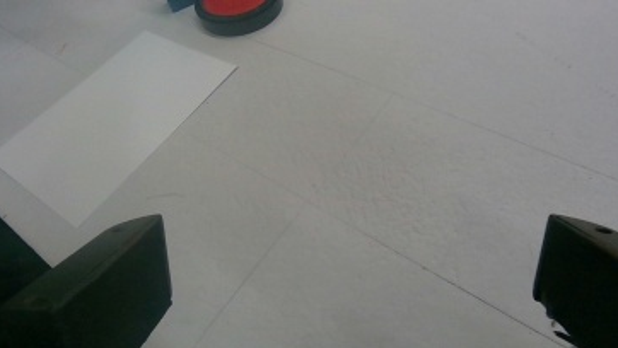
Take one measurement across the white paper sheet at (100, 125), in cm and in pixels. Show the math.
Real span ≈ 14.4 cm
Opposite edges: (33, 192), (179, 47)
Span in pixels = √((179 - 33)² + (192 - 47)²) = 206 px
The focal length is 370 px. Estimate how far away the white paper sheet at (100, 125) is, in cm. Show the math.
Distance from the camera = focal length · real span / span in pixels = 370 · 14.4 / 206 = 25.9 cm
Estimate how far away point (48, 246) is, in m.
0.209
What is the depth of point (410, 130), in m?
0.216
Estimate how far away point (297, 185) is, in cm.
20.7
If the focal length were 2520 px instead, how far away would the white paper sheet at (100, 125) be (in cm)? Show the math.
Distance from the camera = focal length · real span / span in pixels = 2520 · 14.4 / 206 = 176.2 cm
